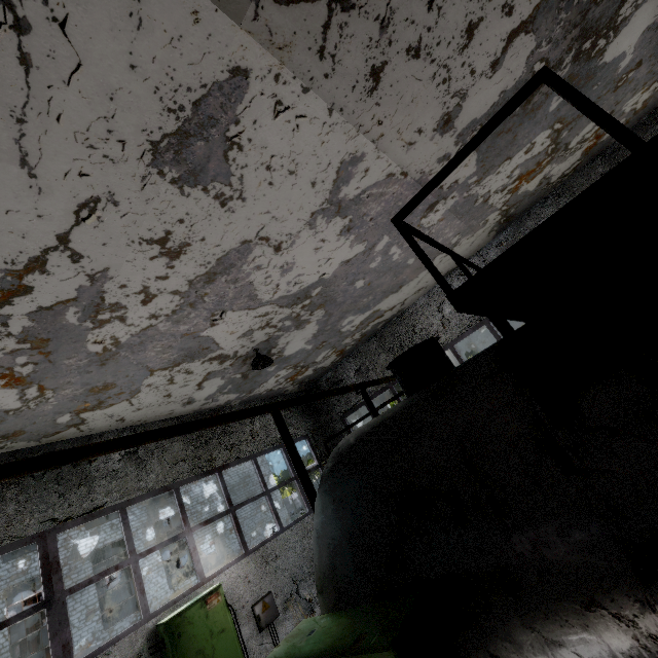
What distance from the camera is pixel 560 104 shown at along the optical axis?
19.4 ft

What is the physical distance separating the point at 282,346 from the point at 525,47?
24.8 ft

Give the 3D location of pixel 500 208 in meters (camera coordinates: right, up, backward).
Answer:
(4.32, 3.05, -8.30)

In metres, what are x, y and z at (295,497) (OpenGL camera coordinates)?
(-6.06, -30.50, -59.69)

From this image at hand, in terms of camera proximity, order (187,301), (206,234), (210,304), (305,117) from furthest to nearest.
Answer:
(210,304), (187,301), (206,234), (305,117)

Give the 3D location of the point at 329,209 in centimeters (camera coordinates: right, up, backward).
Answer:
(1, 195, -536)

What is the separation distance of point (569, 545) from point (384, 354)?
403 inches

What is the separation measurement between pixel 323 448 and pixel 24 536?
8.78m

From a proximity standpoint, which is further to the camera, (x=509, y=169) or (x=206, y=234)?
(x=509, y=169)

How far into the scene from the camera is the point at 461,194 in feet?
22.6

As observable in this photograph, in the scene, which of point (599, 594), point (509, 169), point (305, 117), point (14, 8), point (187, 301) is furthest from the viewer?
point (509, 169)

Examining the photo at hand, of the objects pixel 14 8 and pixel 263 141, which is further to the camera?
pixel 263 141

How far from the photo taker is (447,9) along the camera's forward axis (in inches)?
141

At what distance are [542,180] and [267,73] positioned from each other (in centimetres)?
769

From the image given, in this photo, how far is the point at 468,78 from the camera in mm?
4469

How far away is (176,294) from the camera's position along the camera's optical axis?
5355 millimetres

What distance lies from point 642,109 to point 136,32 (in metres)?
10.3

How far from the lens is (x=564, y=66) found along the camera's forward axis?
5141 millimetres

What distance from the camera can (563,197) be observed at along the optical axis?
28.8 ft

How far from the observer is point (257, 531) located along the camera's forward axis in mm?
33188

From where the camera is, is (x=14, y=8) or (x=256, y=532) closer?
(x=14, y=8)

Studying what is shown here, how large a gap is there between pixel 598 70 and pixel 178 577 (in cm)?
4388

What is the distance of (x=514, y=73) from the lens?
4777mm
